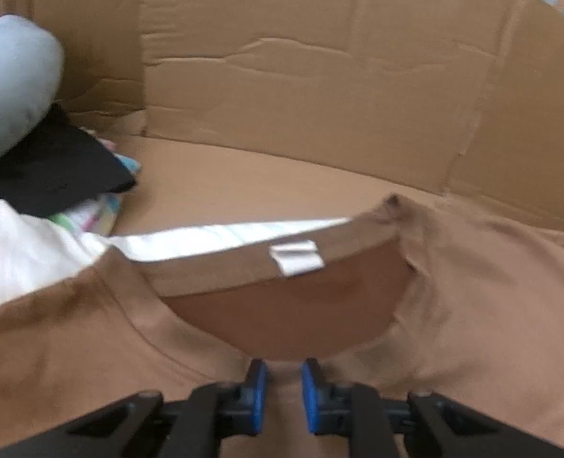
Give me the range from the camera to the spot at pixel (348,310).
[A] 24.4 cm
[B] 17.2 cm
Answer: B
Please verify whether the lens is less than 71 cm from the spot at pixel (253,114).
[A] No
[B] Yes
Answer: B
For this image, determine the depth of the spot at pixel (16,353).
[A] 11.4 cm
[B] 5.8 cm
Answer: A
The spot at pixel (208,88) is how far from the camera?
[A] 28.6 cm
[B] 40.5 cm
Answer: A
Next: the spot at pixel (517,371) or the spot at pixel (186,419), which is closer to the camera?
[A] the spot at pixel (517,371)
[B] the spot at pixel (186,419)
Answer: B
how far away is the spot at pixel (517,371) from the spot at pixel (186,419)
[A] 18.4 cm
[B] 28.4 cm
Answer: A
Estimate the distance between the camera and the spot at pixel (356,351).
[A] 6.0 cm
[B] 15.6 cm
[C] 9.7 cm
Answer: B
